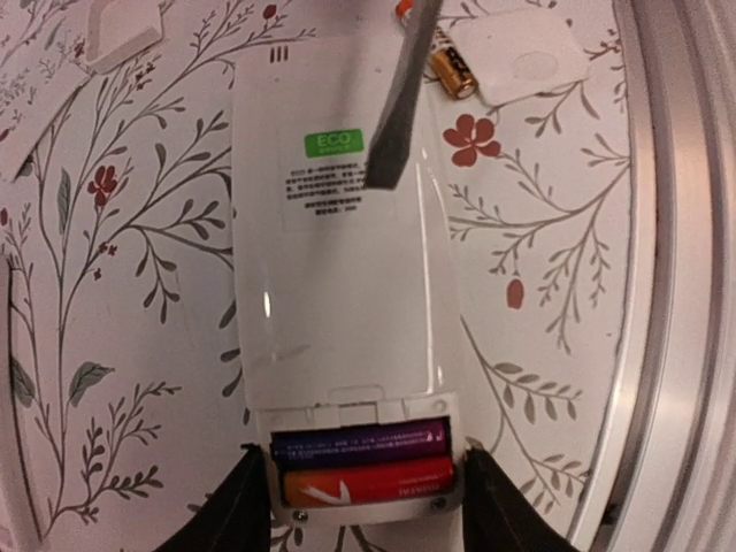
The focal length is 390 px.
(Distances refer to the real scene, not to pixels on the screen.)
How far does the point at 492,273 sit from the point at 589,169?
0.164 ft

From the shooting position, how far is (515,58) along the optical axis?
0.389 ft

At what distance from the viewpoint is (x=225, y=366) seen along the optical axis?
0.358 feet

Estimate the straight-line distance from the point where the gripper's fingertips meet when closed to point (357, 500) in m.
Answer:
0.010

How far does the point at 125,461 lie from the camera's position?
10.6 centimetres

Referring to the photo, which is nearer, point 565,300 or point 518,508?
point 518,508

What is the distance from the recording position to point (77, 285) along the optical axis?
4.58 inches

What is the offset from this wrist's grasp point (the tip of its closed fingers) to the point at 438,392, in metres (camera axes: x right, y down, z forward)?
(0.017, -0.022, -0.003)

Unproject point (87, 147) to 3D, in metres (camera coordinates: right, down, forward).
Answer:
(-0.111, -0.049, 0.125)

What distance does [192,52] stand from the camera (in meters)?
0.128

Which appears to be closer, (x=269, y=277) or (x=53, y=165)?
(x=269, y=277)

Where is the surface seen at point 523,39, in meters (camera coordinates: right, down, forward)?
(0.059, -0.085, 0.120)

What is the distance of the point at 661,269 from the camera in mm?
105

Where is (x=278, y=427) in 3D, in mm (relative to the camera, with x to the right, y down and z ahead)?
(-21, 38, 89)

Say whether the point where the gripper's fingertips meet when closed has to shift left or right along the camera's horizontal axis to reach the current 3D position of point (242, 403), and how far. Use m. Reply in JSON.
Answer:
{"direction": "left", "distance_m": 0.037}

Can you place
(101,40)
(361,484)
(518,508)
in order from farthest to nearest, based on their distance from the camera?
(101,40) → (361,484) → (518,508)

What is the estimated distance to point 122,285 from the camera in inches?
4.53

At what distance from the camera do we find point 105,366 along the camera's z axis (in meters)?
0.111

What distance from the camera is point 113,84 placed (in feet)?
0.422

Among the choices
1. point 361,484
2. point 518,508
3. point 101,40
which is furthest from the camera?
point 101,40

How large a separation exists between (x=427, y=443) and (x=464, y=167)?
0.259 feet

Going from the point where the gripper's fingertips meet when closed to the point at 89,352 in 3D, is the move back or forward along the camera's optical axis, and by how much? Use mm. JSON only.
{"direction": "forward", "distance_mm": 19}

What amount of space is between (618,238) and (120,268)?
165 mm

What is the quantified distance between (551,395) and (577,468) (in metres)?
0.027

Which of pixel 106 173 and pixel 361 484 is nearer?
pixel 361 484

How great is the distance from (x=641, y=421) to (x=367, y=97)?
0.130 metres

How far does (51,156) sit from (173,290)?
9.3 centimetres
